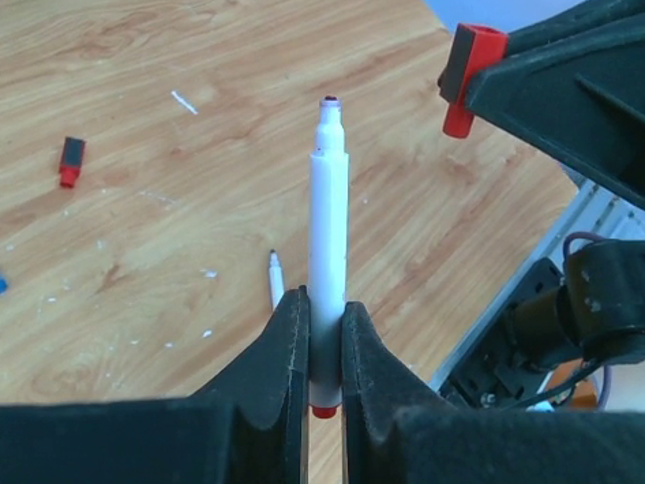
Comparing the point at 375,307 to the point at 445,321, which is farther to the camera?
the point at 445,321

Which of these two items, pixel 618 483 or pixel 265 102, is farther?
pixel 265 102

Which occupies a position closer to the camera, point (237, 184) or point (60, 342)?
point (60, 342)

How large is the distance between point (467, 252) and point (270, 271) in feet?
0.69

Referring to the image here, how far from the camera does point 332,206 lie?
4.77 inches

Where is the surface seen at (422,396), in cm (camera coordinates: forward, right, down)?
(8.2, 1.5, 2.4)

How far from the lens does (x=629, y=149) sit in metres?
0.18

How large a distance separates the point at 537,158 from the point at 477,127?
9.2cm

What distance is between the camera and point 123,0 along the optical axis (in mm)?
436

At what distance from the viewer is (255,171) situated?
42.8cm

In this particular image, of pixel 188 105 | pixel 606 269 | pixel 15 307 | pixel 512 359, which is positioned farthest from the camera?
pixel 512 359

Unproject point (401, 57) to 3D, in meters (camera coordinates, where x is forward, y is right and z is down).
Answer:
(0.584, 0.087, -0.202)

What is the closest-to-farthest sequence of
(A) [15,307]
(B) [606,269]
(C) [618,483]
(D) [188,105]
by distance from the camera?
(C) [618,483] → (A) [15,307] → (B) [606,269] → (D) [188,105]

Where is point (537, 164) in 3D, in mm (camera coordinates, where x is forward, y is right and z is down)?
(626, 255, -92)

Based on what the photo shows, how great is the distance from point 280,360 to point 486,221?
475 millimetres

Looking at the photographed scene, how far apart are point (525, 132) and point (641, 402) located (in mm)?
502

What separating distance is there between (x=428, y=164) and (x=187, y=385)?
1.056 ft

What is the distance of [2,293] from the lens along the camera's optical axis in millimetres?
308

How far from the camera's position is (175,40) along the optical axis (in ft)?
1.46

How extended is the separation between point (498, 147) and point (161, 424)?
61.6 centimetres

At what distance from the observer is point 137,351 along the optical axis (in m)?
0.33

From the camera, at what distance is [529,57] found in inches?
6.00

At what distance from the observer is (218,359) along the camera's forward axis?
352 mm
